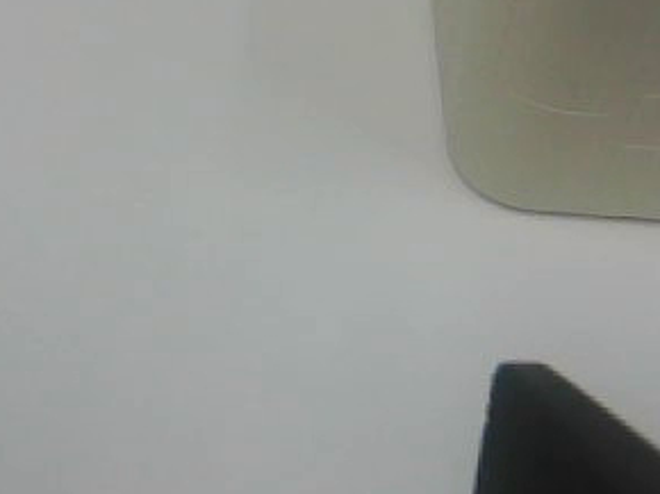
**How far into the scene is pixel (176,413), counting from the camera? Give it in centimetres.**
Close to 38.5 cm.

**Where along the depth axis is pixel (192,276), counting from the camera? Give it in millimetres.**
About 419 mm from the camera.

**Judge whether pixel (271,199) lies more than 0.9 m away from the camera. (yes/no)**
no

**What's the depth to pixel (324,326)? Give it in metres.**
The depth is 0.414 m.

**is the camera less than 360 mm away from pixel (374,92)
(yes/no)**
no

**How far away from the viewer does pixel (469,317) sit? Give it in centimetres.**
It's roughly 42.5 cm from the lens.

